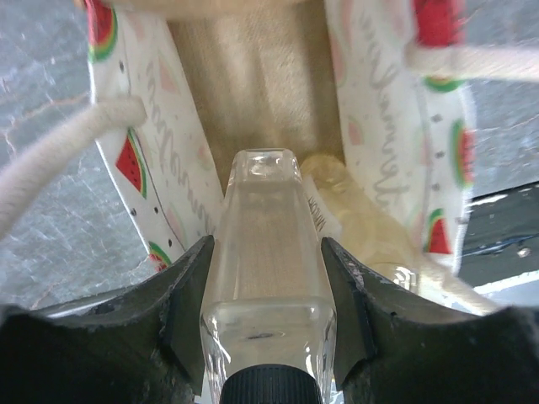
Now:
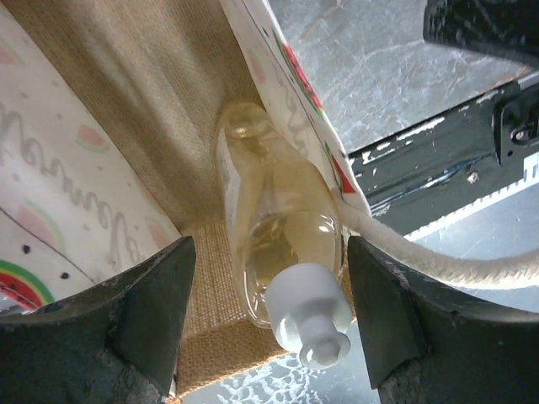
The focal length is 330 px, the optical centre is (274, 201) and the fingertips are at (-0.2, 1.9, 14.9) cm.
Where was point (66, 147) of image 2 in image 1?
[190, 163]
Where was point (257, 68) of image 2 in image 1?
[354, 132]
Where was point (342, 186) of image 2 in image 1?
[429, 246]
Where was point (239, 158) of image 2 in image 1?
[332, 203]
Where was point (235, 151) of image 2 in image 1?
[328, 195]
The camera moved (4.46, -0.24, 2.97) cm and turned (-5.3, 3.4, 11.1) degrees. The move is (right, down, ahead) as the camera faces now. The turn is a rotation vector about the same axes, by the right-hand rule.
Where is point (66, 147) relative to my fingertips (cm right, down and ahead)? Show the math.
Same point in image 1: (190, 163)
Lens distortion: small
With the camera's turn undone = (190, 163) rotated by (5.3, -3.4, -11.1) degrees = (159, 150)
Disparity in x = 159 − 66 = 93 px
Pixels from centre = 159 − 274 = -115 px
Depth = (focal length × move right − pixels from centre × move ahead) ÷ disparity = (330 × 4.46 − (-115) × 2.97) ÷ 93 = (1471.8 − (-341.55)) ÷ 93 = 1813.35 ÷ 93 = 19.5 cm
Right of the camera = (x − centre x) × depth ÷ focal length = (66 − 274) × 19.5 ÷ 330 = -12.3 cm
Down from the camera = (y − centre y) × depth ÷ focal length = (147 − 201) × 19.5 ÷ 330 = -3.2 cm
Offset = (right, down, depth) − fingertips = (-12.3, -3.2, 19.5) − (-0.2, 1.9, 14.9) = (-12.1, -5.1, 4.6) cm
Between the fingers? no
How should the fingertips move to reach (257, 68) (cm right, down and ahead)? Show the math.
Same point in image 1: (354, 132)
Lens distortion: small
With the camera's turn undone = (354, 132) rotated by (5.3, -3.4, -11.1) degrees = (318, 88)
Disparity in x = 318 − 257 = 61 px
Pixels from centre = 318 − 274 = 44 px
Depth = (focal length × move right − pixels from centre × move ahead) ÷ disparity = (330 × 4.46 − 44 × 2.97) ÷ 61 = (1471.8 − 130.68) ÷ 61 = 1341.12 ÷ 61 = 22.0 cm
Right of the camera = (x − centre x) × depth ÷ focal length = (257 − 274) × 22.0 ÷ 330 = -1.1 cm
Down from the camera = (y − centre y) × depth ÷ focal length = (68 − 201) × 22.0 ÷ 330 = -8.9 cm
Offset = (right, down, depth) − fingertips = (-1.1, -8.9, 22.0) − (-0.2, 1.9, 14.9) = (-0.9, -10.8, 7.1) cm
Between the fingers? no
